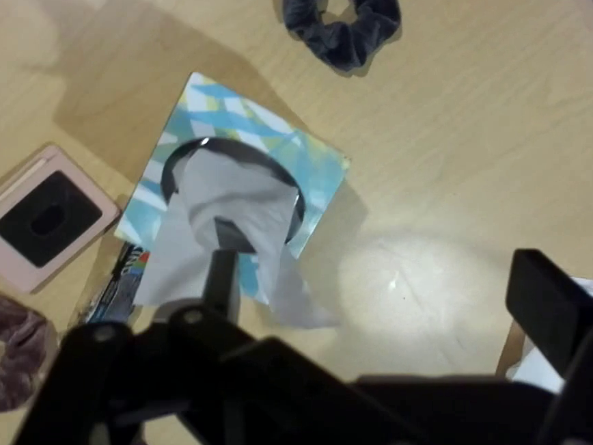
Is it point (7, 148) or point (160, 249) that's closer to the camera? point (160, 249)
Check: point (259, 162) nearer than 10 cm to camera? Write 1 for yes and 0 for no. 0
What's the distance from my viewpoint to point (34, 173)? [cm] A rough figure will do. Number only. 40
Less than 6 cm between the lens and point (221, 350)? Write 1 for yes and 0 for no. 0
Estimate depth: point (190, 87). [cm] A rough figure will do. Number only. 29
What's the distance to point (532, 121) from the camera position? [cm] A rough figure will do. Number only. 46
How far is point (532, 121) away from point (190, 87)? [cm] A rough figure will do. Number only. 32
